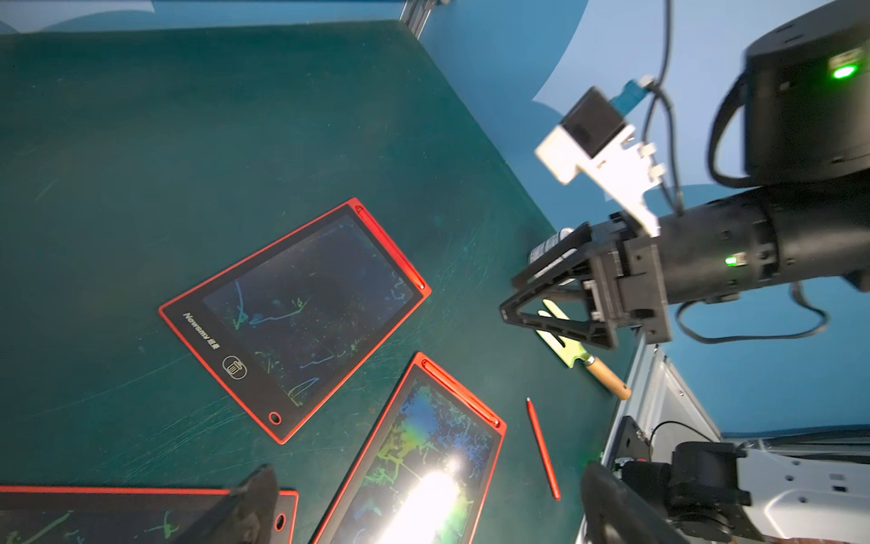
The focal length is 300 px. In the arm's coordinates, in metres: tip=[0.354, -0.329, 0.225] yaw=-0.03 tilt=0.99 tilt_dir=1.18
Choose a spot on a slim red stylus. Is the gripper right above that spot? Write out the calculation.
Slim red stylus: at (533, 414)
Spot straight below the gripper: (313, 451)
Error right in the image: about 0.265 m
Error up in the image: about 0.037 m
Image right, in the arm's axes = (cos(yaw), sin(yaw)) = (cos(-0.03), sin(-0.03)) = (1.000, -0.030)
Image up, in the arm's axes = (-sin(yaw), cos(yaw)) = (0.030, 1.000)
Move = error right * image right + error up * image up = 0.265 * (1.000, -0.030) + 0.037 * (0.030, 1.000) = (0.266, 0.029) m
Target = tip + move = (0.354, -0.329) + (0.266, 0.029) = (0.620, -0.300) m
Distance to move = sqrt(0.266^2 + 0.029^2) = 0.268 m
Lined up (within 0.02 m)? 0.268 >= 0.02, so no
